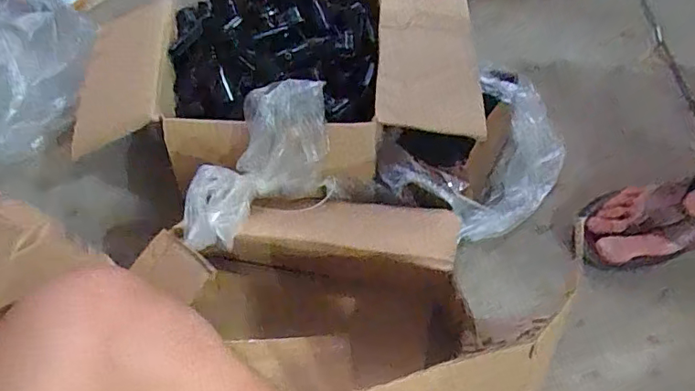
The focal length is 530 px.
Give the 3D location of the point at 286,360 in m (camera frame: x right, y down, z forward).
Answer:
(-0.059, 0.161, 0.518)

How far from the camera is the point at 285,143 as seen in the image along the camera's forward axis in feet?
2.055

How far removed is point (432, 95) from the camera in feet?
2.251

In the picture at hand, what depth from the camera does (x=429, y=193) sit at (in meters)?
0.641

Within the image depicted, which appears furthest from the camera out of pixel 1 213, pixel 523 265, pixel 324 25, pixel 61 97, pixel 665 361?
pixel 61 97

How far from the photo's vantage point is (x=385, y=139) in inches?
25.74

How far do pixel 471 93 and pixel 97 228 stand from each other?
1.800ft

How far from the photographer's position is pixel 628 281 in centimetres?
63.5

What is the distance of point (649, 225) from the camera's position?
2.039 feet

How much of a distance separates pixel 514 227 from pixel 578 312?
0.132 meters

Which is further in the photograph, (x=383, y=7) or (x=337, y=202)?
(x=383, y=7)

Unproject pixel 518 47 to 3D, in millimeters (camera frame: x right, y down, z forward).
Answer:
(298, -260, 927)

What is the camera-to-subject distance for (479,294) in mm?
647

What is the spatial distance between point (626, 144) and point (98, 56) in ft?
2.750

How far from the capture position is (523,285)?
0.655 m

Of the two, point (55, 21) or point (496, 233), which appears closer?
point (496, 233)

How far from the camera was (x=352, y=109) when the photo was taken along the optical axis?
682 mm

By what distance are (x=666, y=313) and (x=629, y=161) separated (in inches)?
8.92

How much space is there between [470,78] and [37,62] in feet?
2.239

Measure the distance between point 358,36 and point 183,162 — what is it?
0.977 feet

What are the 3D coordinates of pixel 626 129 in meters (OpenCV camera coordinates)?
(0.412, -0.098, 0.782)

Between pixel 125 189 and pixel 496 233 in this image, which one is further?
pixel 125 189

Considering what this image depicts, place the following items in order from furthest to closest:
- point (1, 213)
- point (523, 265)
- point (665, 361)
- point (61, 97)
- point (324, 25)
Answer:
point (61, 97)
point (324, 25)
point (523, 265)
point (665, 361)
point (1, 213)
